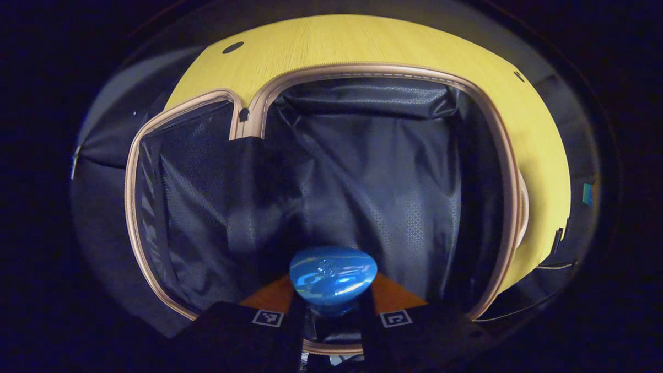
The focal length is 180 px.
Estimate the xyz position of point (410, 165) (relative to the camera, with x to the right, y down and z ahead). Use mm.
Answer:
(77, -24, 162)

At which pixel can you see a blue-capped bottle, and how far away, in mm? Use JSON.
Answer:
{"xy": [333, 275], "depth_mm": 91}

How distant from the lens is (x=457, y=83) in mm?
109

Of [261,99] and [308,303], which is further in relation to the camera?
[261,99]

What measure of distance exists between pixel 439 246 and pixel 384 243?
0.214 feet

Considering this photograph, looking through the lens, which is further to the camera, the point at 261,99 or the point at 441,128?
the point at 441,128

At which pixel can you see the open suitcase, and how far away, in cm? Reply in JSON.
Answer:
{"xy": [367, 171], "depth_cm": 16.2}

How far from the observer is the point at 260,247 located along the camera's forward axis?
11.7cm

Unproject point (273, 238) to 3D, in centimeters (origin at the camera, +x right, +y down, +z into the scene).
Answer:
(-4.6, 4.6, 12.9)

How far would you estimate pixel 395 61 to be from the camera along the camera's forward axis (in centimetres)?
20.3

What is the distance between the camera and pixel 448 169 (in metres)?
0.16

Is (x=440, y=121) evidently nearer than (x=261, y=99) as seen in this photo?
No

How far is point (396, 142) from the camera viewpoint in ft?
0.53

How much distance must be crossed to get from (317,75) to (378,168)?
112mm

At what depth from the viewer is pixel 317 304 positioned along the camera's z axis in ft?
0.28

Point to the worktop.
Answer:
(367,44)

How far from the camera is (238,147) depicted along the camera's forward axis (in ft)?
0.40

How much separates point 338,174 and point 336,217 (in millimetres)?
45

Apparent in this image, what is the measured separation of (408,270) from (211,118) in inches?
10.82

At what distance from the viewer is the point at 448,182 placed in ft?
0.51
